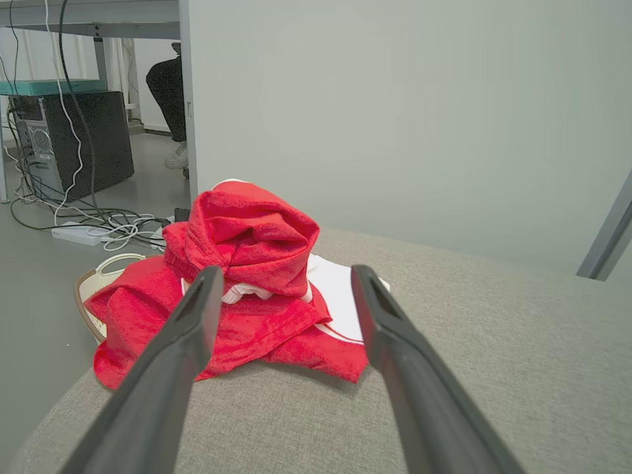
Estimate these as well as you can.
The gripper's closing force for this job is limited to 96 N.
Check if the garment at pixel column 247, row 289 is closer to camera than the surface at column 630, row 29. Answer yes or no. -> Yes.
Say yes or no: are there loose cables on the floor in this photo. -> Yes, there are.
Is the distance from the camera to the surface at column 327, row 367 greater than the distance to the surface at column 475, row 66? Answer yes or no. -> No.
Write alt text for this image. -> Two dark gripper fingers reach toward a crumpled red and white cloth on a grey surface.
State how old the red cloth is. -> Can't tell from a photo.
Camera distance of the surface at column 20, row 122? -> Depth: 124.8 centimetres.
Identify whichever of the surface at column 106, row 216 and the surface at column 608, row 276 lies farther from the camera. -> The surface at column 106, row 216 is more distant.
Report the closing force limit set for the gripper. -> The closing force limit is 96 N.
